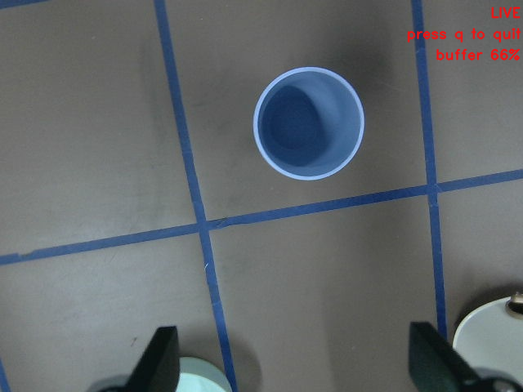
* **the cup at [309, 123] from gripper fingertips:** 24 centimeters
